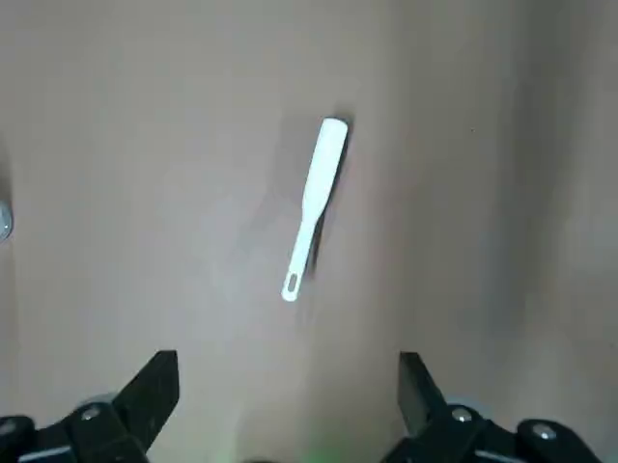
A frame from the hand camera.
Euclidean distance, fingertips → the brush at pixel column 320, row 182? 431 millimeters
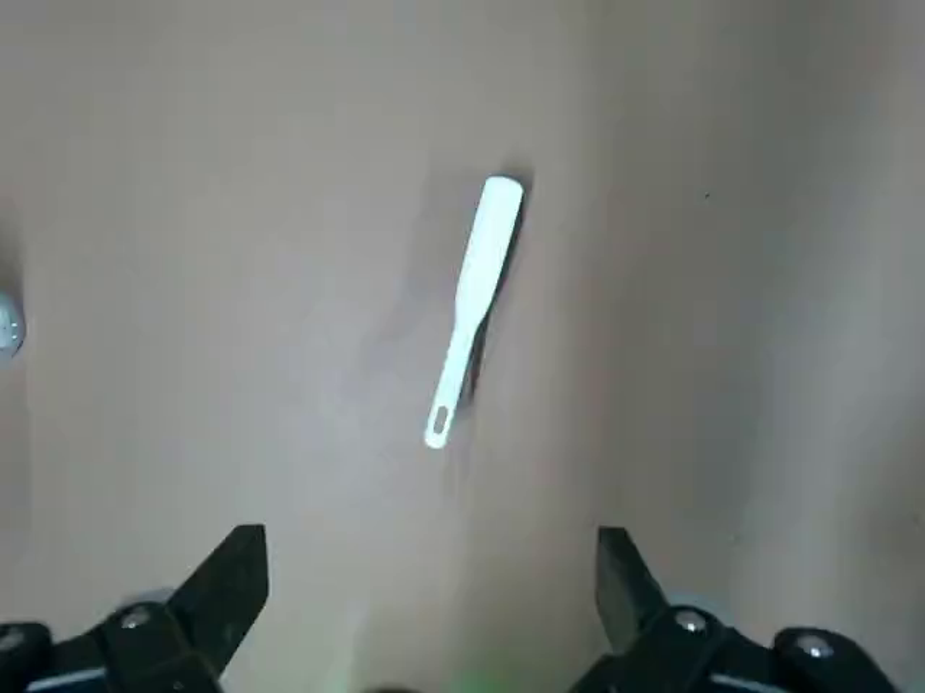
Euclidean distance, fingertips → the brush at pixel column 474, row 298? 432 millimeters
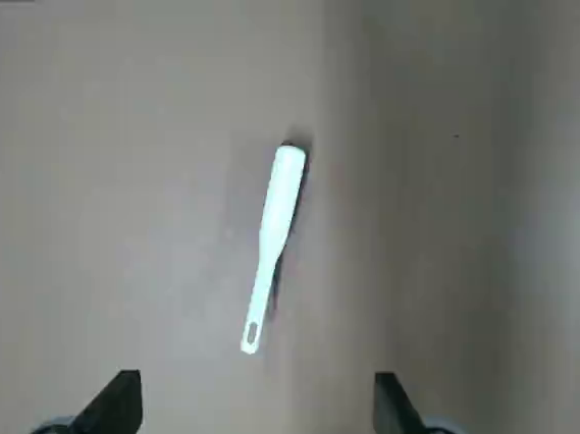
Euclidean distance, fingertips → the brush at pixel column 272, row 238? 384 millimeters
